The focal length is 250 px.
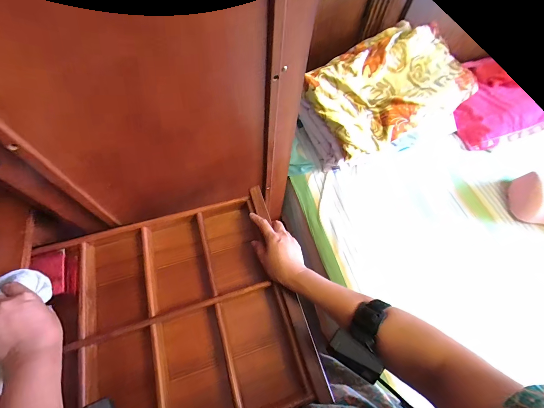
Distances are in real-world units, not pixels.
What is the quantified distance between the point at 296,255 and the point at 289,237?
3.9cm

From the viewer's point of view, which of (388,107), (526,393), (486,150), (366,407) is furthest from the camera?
(486,150)

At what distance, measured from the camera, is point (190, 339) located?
460 millimetres

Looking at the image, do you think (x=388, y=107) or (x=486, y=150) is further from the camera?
(x=486, y=150)

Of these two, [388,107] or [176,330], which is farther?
[388,107]

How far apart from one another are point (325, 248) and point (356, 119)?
0.44 metres

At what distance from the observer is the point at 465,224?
101.9 cm

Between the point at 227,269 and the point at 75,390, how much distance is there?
293 millimetres

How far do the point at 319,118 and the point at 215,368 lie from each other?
73.1cm

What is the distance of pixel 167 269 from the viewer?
1.790 feet

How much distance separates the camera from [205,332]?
18.16 inches

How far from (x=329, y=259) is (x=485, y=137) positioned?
830 mm

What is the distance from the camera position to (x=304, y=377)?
406mm

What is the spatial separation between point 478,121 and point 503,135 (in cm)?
17.0

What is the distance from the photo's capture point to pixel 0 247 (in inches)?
17.79

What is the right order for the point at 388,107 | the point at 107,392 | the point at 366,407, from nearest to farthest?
1. the point at 366,407
2. the point at 107,392
3. the point at 388,107

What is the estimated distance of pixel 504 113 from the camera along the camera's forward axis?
0.99m

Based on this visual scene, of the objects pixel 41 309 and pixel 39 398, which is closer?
pixel 39 398

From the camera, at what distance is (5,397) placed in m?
0.29

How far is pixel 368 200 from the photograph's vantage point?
114.7cm

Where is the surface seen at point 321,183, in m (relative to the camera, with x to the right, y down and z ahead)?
(0.182, -0.074, 0.932)

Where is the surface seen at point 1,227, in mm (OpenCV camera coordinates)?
(-496, 44, 464)

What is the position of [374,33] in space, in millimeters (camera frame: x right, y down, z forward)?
(375, -623, 925)
